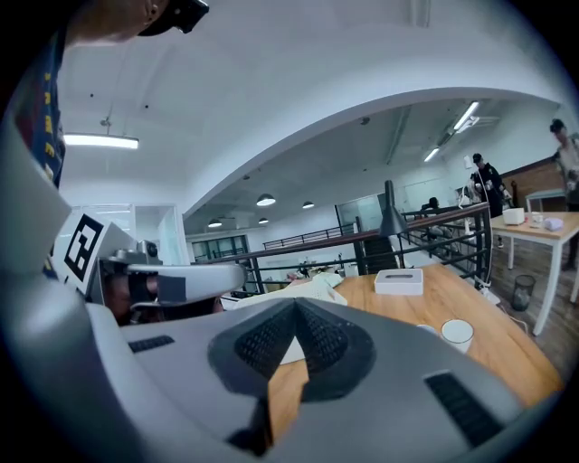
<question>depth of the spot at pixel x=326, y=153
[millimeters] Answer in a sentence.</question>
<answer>The spot at pixel x=326, y=153 has a depth from the camera of 3778 mm.</answer>
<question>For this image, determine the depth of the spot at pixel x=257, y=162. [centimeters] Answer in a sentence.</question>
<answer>The spot at pixel x=257, y=162 is at a depth of 164.3 cm.</answer>
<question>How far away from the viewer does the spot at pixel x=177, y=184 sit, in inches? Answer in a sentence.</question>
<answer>From the viewpoint of this photo, the spot at pixel x=177, y=184 is 95.7 in away.</answer>
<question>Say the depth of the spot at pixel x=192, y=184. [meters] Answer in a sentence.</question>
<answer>The distance from the camera to the spot at pixel x=192, y=184 is 2.406 m.</answer>
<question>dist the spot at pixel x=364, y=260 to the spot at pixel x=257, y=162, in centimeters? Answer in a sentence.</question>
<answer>A straight line from the spot at pixel x=364, y=260 to the spot at pixel x=257, y=162 would be 169.1 cm long.</answer>
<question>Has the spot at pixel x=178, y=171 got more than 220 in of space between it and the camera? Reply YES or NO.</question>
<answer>NO</answer>
